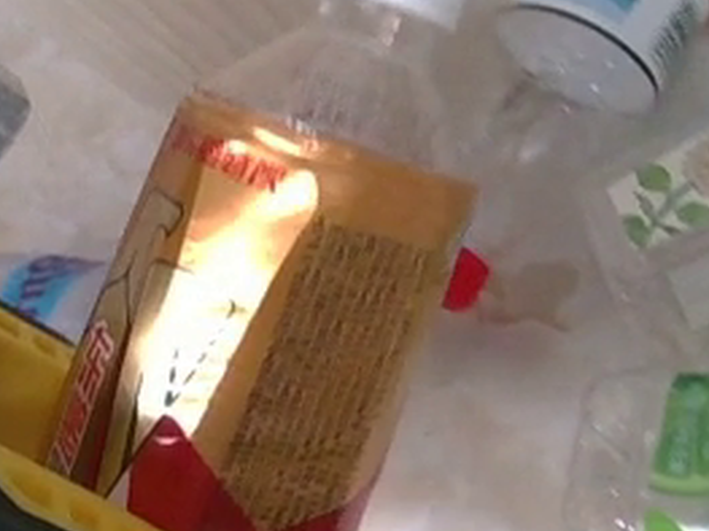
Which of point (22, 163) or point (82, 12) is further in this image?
point (22, 163)

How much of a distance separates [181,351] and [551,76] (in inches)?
9.96

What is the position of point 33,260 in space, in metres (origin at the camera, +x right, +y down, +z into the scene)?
(-0.148, -0.003, 0.475)

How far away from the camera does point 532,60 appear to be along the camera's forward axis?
0.414 meters

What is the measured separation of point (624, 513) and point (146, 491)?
144mm

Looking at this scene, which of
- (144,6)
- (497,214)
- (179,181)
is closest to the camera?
(179,181)

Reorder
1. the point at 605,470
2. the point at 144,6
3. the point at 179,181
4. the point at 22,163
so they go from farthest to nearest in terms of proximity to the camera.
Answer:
the point at 22,163 > the point at 144,6 > the point at 605,470 > the point at 179,181

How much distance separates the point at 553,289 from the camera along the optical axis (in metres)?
0.402

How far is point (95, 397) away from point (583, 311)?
22.2cm

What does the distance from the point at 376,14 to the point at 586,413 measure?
15.3 centimetres

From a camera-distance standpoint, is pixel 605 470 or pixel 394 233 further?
pixel 605 470

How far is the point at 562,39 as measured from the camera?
0.389m

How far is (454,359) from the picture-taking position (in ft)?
1.344

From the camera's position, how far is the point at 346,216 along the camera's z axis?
0.200 m

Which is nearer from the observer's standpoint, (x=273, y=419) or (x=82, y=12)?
(x=273, y=419)

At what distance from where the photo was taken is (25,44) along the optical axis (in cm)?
70.7

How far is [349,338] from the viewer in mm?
208

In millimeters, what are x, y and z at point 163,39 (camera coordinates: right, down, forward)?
(-70, -82, 384)

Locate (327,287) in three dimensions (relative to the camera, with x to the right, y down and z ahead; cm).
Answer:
(-0.6, 0.4, 20.2)

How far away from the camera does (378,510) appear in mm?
397

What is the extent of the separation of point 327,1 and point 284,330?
0.214 feet

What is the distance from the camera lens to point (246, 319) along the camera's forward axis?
20.1cm

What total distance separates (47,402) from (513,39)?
24.0cm
